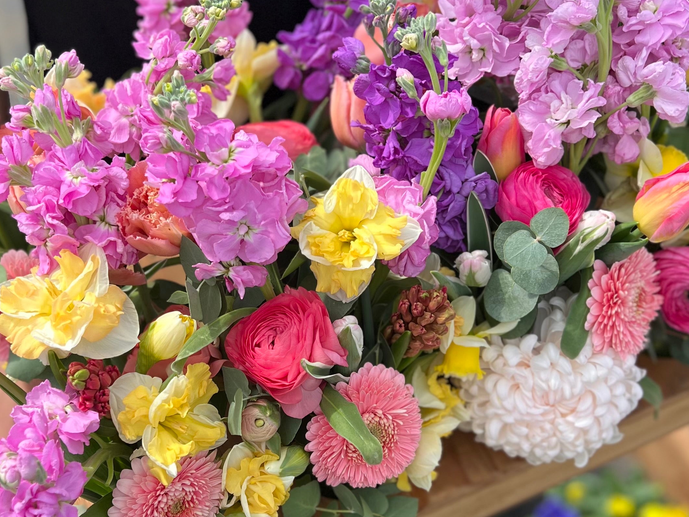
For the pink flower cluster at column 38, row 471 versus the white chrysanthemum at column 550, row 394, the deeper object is the white chrysanthemum.
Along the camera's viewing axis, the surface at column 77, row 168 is 25.9 inches out.
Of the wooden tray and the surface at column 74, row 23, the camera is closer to the wooden tray.
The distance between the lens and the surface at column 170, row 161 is 25.1 inches.
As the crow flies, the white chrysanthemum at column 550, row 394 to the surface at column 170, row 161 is 10.7 inches.
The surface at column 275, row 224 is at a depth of 26.4 inches.
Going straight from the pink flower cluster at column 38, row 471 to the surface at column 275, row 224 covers 6.5 inches.
